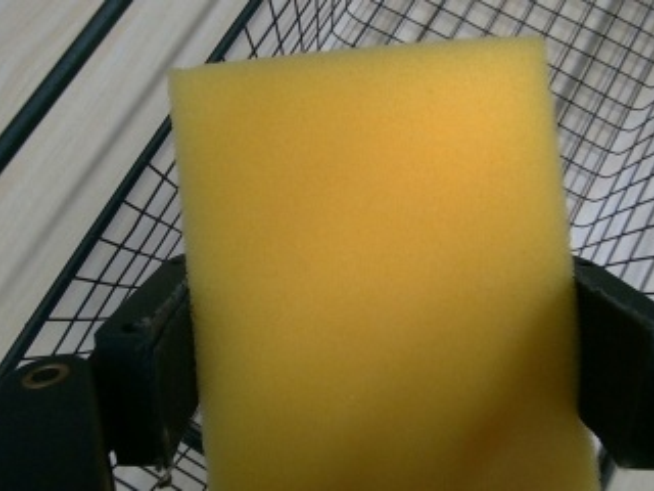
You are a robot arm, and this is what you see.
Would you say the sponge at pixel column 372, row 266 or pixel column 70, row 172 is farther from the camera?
Pixel column 70, row 172.
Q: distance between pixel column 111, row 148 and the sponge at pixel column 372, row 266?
17.8 cm.
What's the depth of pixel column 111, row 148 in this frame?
20.6 cm.
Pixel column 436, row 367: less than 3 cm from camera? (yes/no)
No.
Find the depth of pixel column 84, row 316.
19.3 cm.
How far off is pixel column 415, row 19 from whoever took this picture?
21.5 cm.
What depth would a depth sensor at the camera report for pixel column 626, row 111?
20.9 cm.
